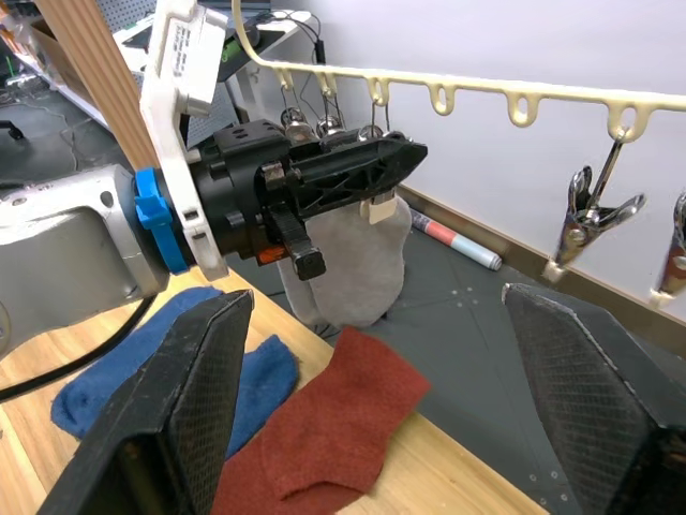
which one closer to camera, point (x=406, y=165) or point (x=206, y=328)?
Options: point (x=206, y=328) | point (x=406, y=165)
point (x=206, y=328)
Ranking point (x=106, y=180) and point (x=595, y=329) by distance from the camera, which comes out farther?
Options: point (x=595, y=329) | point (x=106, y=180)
point (x=106, y=180)
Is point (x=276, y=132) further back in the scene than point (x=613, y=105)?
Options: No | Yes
Yes
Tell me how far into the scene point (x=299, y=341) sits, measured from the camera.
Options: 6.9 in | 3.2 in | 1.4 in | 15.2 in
15.2 in
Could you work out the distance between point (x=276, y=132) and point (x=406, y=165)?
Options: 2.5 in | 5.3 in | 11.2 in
2.5 in
